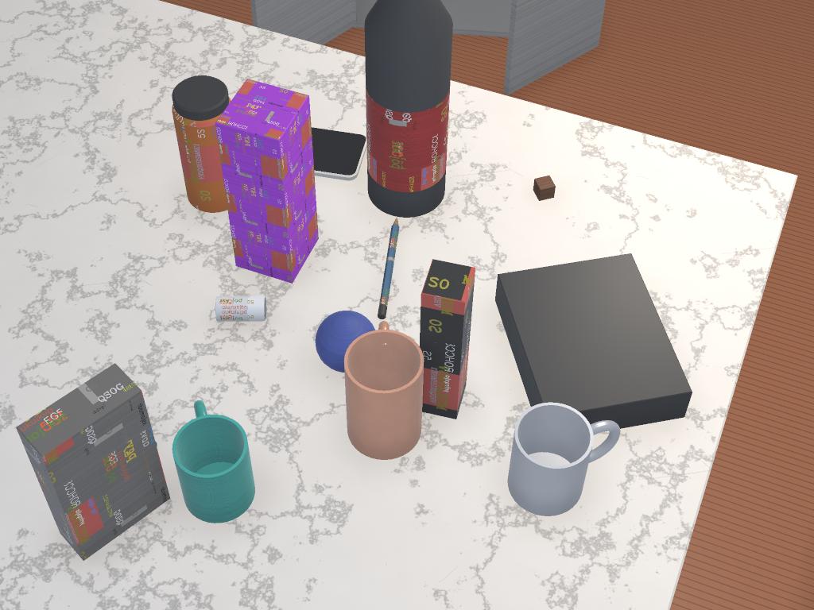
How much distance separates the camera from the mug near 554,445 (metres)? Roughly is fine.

Approx. 1.2 m

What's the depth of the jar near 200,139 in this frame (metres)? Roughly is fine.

Approx. 1.3 m

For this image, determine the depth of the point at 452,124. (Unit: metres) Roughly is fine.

Approx. 1.5 m

